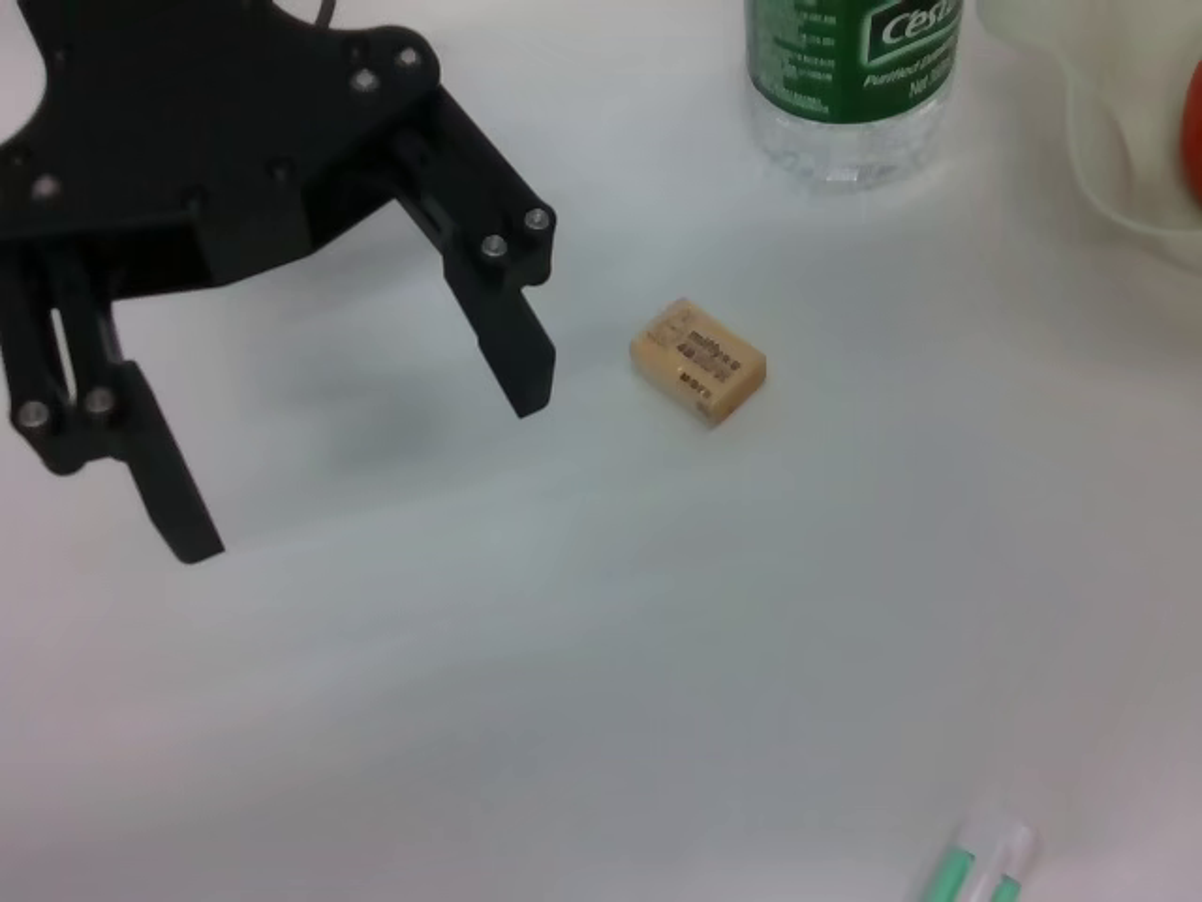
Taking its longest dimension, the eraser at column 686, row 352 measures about 3.4 cm.
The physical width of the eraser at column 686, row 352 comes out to 2.4 cm.
